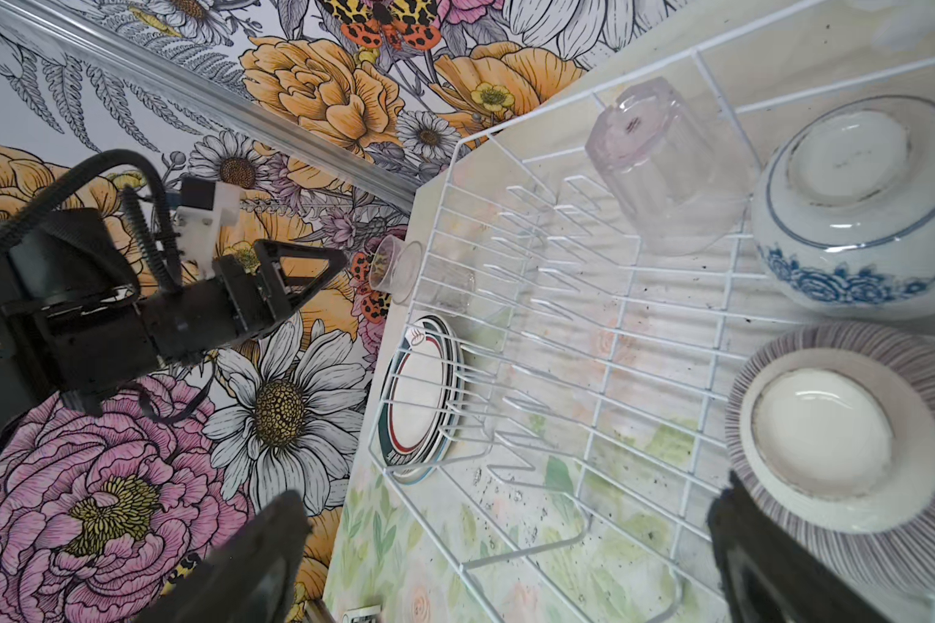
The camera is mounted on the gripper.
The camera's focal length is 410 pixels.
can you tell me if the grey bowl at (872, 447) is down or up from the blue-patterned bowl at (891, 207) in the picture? Down
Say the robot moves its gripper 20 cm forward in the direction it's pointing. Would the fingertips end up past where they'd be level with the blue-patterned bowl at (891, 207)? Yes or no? Yes
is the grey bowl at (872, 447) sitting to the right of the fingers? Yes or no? Yes
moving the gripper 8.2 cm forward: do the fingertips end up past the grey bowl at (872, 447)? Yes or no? Yes
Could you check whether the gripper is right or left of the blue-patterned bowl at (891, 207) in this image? Left
